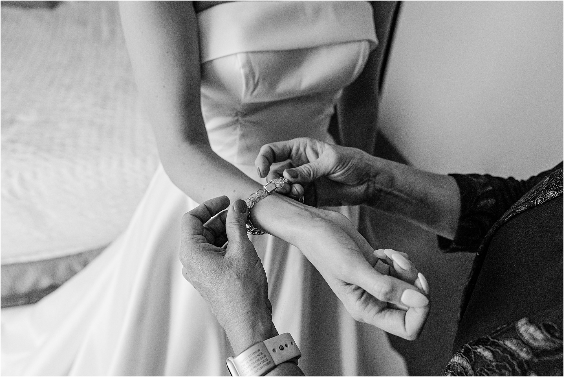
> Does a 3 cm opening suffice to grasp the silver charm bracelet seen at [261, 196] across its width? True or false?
true
